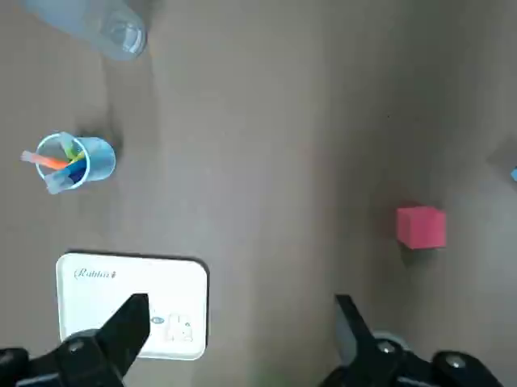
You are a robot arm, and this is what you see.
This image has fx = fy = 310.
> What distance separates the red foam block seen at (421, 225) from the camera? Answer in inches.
21.3 in
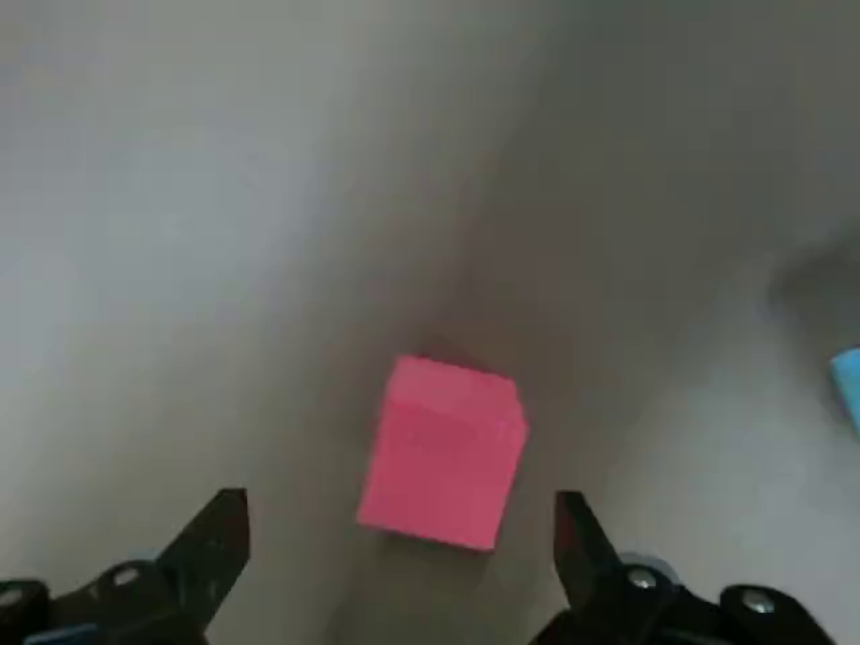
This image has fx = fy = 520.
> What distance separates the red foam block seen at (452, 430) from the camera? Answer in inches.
8.0 in
